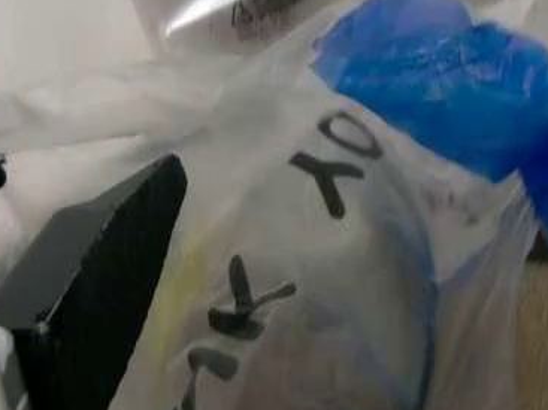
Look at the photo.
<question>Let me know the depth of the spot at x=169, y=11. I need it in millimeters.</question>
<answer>408</answer>
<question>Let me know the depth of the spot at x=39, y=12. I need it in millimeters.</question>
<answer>533</answer>
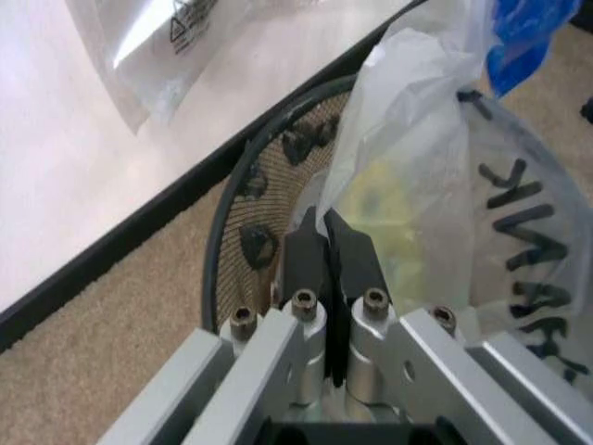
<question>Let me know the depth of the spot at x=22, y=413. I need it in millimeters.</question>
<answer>409</answer>
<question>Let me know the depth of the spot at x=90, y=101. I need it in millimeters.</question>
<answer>337</answer>
